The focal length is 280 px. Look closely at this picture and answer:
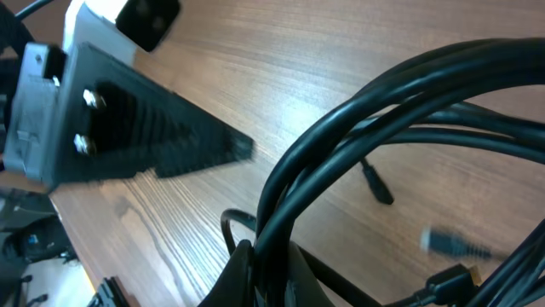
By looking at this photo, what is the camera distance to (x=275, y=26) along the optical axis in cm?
47.7

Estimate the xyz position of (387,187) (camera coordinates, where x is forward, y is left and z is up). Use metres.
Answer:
(0.319, -0.137, -0.040)

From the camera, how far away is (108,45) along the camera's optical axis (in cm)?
17.3

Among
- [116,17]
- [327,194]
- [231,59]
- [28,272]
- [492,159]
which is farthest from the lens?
[28,272]

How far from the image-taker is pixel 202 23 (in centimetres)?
58.9

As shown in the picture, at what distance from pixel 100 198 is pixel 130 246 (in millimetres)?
166

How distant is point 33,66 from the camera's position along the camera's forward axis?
135 mm

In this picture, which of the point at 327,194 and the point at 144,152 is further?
the point at 327,194

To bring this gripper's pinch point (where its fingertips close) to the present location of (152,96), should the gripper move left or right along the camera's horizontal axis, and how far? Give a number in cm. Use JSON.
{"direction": "left", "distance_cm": 5.6}

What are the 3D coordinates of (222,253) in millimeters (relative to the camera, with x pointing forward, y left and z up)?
(411, 70, -150)

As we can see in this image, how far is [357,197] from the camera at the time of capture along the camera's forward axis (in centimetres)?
33.4

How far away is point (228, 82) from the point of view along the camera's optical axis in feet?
1.640

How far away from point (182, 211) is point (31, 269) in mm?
2586

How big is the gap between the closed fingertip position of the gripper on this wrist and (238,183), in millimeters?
338

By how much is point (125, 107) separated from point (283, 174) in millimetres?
95

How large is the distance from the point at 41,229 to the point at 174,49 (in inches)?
72.02

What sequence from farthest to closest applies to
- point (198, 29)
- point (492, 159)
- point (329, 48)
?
point (198, 29), point (329, 48), point (492, 159)

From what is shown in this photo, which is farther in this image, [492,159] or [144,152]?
[492,159]

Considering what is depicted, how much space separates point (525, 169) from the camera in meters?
0.261

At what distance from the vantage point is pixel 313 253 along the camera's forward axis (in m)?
0.343

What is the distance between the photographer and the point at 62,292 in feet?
6.259

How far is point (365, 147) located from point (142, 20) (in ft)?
0.592

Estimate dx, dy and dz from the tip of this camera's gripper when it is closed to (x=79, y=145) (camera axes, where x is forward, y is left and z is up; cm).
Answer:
(3.2, 8.8, 3.8)

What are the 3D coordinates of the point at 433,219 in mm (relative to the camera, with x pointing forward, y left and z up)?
(288, -172, -70)

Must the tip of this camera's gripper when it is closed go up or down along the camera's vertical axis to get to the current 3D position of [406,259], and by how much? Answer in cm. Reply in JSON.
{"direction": "down", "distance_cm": 7.9}

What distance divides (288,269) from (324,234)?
0.285 m

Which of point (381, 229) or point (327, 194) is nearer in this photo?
point (381, 229)
